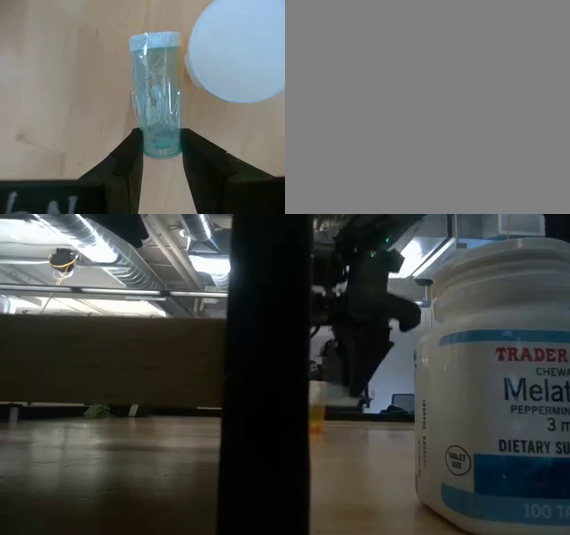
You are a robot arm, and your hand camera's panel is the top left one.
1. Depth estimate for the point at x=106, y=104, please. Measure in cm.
Around 15.6 centimetres
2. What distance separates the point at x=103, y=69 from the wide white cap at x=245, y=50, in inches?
Around 4.1 inches
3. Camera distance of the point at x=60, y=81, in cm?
Around 15.8 centimetres
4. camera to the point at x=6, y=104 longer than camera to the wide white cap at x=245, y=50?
Yes
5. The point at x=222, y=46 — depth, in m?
Around 0.077 metres
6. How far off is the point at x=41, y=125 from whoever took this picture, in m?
Around 0.166 metres
